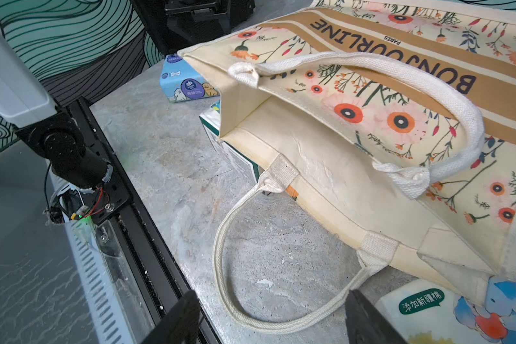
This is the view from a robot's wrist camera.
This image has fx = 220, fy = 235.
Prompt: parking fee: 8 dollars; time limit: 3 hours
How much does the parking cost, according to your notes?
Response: The parking costs 8 dollars.

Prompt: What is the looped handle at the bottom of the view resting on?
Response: The grey surface

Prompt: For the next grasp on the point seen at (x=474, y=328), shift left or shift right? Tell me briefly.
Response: Right, no doubt.

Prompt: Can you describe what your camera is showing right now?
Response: A cream floral tote bag with white rope handles lies on a grey surface, with colourful packages around it and some robotic equipment at the left.

